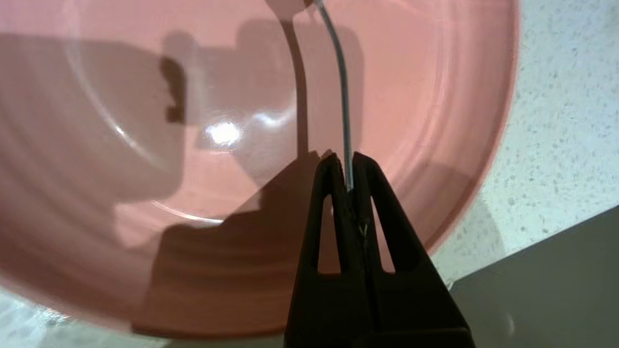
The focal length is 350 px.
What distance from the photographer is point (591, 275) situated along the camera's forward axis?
39.7cm

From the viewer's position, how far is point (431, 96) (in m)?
0.15

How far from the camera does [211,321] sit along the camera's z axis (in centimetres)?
10.7

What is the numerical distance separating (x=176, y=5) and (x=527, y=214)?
0.19 metres

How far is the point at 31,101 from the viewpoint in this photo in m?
0.10

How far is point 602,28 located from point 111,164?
0.943 feet

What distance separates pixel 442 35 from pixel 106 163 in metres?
0.14

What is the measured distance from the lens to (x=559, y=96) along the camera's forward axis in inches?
7.75

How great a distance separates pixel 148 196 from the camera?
118 mm

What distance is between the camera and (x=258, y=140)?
13.1 cm

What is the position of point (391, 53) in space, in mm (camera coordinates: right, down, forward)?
(35, -52, 150)

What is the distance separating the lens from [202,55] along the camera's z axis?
12.5 cm

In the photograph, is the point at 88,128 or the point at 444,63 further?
the point at 444,63

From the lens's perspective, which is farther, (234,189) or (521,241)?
(521,241)

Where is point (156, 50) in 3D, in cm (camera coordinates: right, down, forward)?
(-5.2, -4.2, 12.0)

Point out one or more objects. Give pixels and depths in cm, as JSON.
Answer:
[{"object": "speckled pale countertop", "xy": [583, 119], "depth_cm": 20.4}]

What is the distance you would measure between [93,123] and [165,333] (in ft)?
0.23
